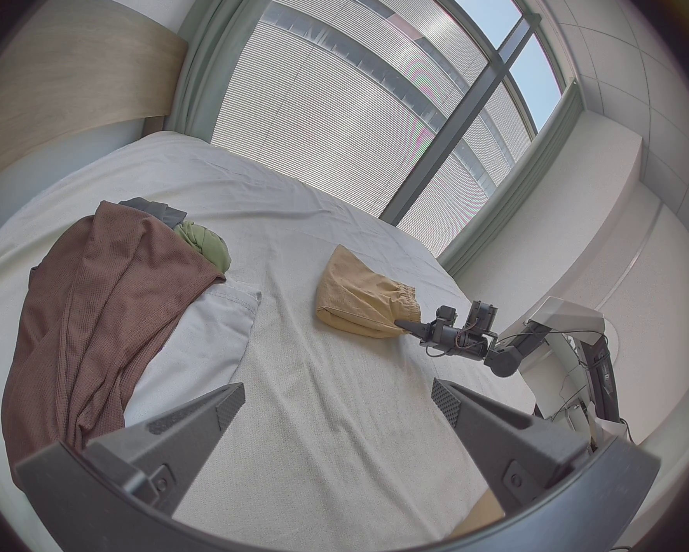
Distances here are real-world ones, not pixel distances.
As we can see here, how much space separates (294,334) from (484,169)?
6.488 ft

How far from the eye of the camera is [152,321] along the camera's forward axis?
0.535 feet

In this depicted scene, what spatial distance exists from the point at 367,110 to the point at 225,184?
1023 mm

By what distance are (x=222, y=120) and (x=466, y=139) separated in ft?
5.404

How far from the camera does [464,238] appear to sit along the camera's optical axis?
5.843 feet

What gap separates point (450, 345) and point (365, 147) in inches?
50.97

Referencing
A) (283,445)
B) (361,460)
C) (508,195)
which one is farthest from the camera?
(508,195)

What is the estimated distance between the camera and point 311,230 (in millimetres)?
646

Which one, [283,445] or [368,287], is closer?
[283,445]

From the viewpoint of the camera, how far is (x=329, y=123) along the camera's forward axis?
1039 mm

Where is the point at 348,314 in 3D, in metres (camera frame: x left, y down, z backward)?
(-0.009, 0.074, -0.378)

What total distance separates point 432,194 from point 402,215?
30.3cm

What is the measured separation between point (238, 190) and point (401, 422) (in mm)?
754

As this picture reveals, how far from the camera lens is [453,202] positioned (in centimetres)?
158.1

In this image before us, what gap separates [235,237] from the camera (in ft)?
1.357

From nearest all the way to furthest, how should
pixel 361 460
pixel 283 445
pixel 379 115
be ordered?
pixel 283 445, pixel 361 460, pixel 379 115

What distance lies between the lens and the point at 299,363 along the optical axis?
0.289 m

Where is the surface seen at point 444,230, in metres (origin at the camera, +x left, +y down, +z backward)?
(-0.941, -0.426, -1.768)

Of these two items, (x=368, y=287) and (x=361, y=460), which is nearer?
(x=361, y=460)

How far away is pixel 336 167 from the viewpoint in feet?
4.054

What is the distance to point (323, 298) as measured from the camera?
379mm

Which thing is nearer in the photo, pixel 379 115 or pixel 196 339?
pixel 196 339

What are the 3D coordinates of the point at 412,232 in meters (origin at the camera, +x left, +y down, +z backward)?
(-0.586, -0.374, -1.688)
